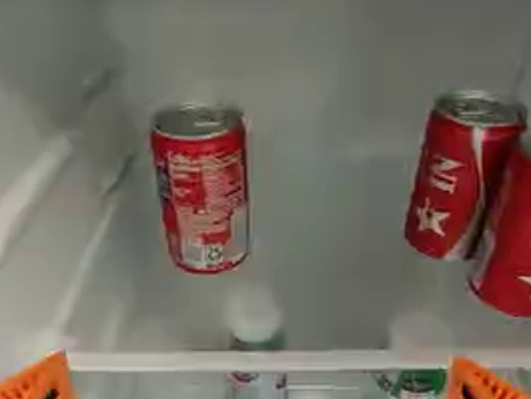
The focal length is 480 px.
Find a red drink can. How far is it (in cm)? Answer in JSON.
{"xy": [195, 143], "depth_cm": 27.1}
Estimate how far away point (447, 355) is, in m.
0.28
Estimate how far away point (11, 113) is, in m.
0.26
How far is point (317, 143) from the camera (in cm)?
47.5
